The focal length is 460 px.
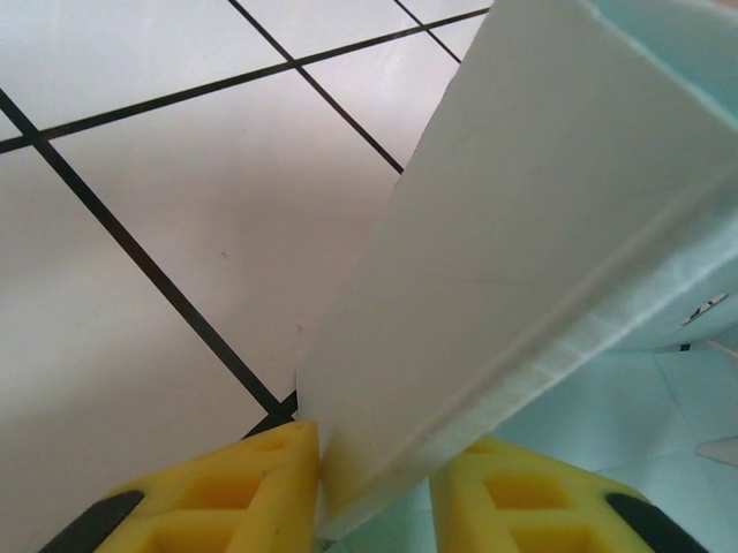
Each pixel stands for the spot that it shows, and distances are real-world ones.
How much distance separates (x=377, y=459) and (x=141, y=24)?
170 mm

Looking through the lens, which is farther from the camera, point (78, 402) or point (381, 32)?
point (381, 32)

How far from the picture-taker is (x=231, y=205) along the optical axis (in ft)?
0.455

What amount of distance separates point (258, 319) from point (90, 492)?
2.09 inches

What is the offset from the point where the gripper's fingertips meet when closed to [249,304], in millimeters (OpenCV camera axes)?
(-33, -27, 31)

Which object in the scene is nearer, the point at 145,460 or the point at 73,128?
the point at 145,460

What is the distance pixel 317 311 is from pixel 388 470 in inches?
2.75

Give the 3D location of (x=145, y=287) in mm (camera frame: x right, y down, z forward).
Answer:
(-56, 2, 116)

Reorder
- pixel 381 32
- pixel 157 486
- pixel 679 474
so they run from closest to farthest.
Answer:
1. pixel 157 486
2. pixel 679 474
3. pixel 381 32

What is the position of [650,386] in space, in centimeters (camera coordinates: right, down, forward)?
(10.9, 4.1, 17.3)

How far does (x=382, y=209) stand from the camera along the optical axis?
0.164 metres

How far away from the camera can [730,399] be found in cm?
18.9

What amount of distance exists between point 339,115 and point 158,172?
7.6cm

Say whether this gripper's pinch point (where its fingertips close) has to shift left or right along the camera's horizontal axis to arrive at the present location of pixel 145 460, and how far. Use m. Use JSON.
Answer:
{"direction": "left", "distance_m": 0.049}

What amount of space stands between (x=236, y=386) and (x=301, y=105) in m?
0.112

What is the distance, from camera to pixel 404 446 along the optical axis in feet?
0.211

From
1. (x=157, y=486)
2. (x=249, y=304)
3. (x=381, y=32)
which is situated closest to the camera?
(x=157, y=486)

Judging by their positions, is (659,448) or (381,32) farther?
(381,32)

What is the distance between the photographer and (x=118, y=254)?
0.383 ft

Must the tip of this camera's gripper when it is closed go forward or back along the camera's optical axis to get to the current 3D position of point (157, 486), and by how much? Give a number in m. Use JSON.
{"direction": "back", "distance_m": 0.028}

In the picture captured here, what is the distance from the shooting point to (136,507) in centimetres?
6.1

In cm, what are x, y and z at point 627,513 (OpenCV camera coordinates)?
(3.4, 3.1, 5.9)

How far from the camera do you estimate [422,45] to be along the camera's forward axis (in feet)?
0.774

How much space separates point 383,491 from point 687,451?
0.149 meters

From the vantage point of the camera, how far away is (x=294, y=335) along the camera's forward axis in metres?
0.126

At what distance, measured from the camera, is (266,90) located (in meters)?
0.170

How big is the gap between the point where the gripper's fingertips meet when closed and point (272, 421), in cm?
3.1
